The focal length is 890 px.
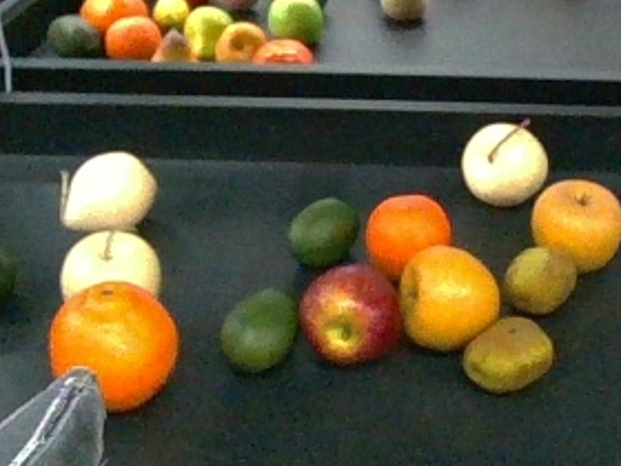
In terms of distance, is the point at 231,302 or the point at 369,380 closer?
the point at 369,380

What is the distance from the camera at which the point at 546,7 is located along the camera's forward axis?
1.50 meters

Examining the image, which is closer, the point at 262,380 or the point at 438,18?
the point at 262,380

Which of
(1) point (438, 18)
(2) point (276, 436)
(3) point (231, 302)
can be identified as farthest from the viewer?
(1) point (438, 18)

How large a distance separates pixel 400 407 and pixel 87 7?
0.95 metres

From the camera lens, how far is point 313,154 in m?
1.03

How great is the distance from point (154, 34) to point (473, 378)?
0.82 meters

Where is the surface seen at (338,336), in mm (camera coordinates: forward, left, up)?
(707, -23, -82)

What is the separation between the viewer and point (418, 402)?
27.30 inches

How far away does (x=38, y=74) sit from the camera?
45.70 inches

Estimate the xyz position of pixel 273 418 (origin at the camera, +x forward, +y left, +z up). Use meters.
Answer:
(0.689, 0.027, -0.142)

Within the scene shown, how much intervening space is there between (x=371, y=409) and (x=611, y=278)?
0.28 m

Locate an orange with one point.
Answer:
(114,340)

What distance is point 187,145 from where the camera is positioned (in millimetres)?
1052

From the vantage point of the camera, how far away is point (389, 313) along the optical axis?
0.72 meters

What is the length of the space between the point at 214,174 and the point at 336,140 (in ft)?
0.48

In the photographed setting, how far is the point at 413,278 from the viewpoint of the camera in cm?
73.3

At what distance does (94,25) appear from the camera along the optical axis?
4.503ft
